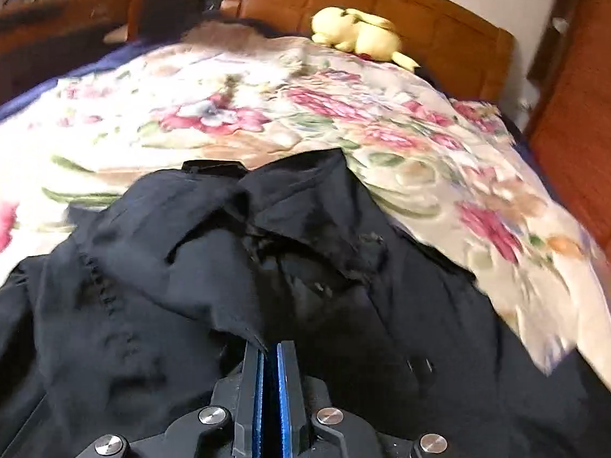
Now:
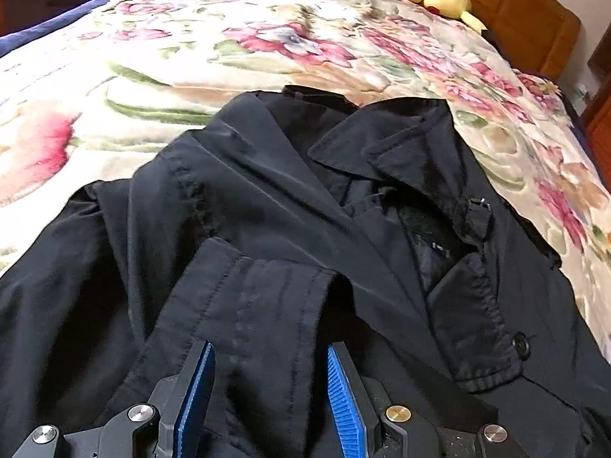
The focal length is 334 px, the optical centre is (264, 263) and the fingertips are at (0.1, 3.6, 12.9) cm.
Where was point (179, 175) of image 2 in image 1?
[81, 248]
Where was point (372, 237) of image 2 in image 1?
[249, 286]
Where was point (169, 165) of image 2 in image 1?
[75, 241]
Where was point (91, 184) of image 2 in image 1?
[24, 259]
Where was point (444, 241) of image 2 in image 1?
[327, 280]
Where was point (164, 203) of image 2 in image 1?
[68, 270]
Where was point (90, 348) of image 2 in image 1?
[18, 380]
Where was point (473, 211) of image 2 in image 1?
[364, 247]
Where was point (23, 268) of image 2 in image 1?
out of view
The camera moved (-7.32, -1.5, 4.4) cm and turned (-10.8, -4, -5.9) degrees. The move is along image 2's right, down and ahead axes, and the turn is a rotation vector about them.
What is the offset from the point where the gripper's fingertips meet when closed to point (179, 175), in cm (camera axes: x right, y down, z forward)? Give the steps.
Match in image 1: (81, 248)
Lens distortion: too large to triangulate
Depth by eye ~ 19.9 cm
Right of the camera ~ -5.3 cm
Down from the camera ~ -5.5 cm
Offset = (right, down, depth) - fingertips = (-5.3, -5.5, 19.9) - (0.1, 3.6, 12.9) = (-5.4, -9.1, 7.0) cm
Is that point where the fingertips would close? no
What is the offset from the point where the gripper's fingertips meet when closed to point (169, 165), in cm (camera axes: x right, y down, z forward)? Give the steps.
Match in image 1: (75, 241)
Lens distortion: too large to triangulate
Depth by eye ~ 20.3 cm
Right of the camera ~ -6.2 cm
Down from the camera ~ -6.4 cm
Offset = (right, down, depth) - fingertips = (-6.2, -6.4, 20.3) - (0.1, 3.6, 12.9) = (-6.3, -10.0, 7.4) cm
Is that point where the fingertips would close? no
